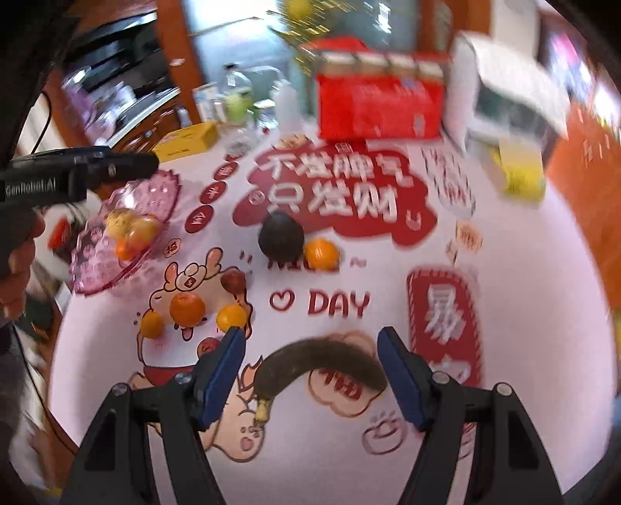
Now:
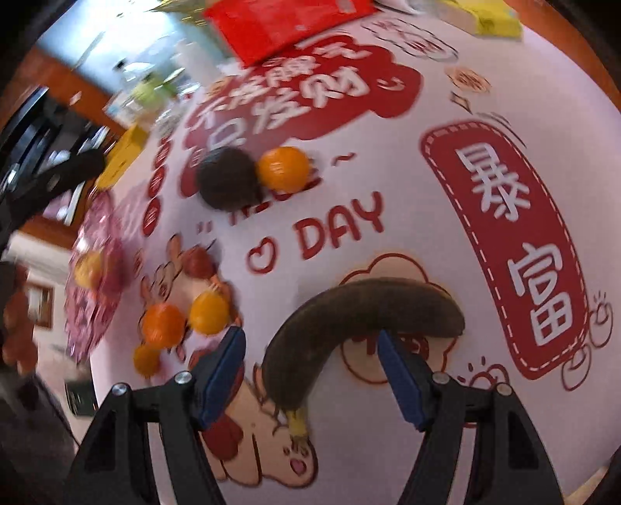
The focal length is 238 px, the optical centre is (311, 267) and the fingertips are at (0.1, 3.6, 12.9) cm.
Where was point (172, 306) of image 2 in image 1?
[201, 301]
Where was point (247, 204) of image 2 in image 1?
[284, 260]
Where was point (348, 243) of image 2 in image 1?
[338, 316]
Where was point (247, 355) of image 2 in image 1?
[245, 358]
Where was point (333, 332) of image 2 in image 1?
[313, 361]
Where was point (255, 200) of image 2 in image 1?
[291, 260]
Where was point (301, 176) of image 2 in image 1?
[329, 262]
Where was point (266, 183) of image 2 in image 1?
[306, 257]
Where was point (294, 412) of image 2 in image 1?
[266, 402]
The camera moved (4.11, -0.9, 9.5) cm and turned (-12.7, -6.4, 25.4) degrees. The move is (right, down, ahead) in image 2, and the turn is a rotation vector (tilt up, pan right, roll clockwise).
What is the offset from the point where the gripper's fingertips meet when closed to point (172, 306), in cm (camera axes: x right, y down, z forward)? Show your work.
In image 1: (201, 301)
Lens distortion: too large to triangulate
Estimated depth ≈ 19.0 cm
Right of the camera ≈ -12.8 cm
Down from the camera ≈ 3.6 cm
Offset = (right, down, depth) - fingertips = (-12.8, 3.6, 19.0) - (0.1, 3.6, 12.9) = (-12.9, 0.0, 6.1) cm
Between the fingers? no
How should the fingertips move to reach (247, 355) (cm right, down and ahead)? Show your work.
In image 1: (245, 358)
Lens distortion: small
Corrected for the turn = (245, 358) rotated by (12.7, 6.4, -25.4) degrees = (306, 314)
Parallax in x = 306 - 247 = 59 px
Pixels from centre = 306 - 311 = -5 px
Depth = (focal length · move right - pixels from centre · move ahead) / parallax = (238 · 4.11 - (-5) · 9.5) / 59 = (978.18 - (-47.5)) / 59 = 1025.68 / 59 = 17.4 cm
Right of the camera ≈ -5.1 cm
Down from the camera ≈ 7.0 cm
Offset = (right, down, depth) - fingertips = (-5.1, 7.0, 17.4) - (0.1, 3.6, 12.9) = (-5.2, 3.4, 4.5) cm
Between the fingers? no
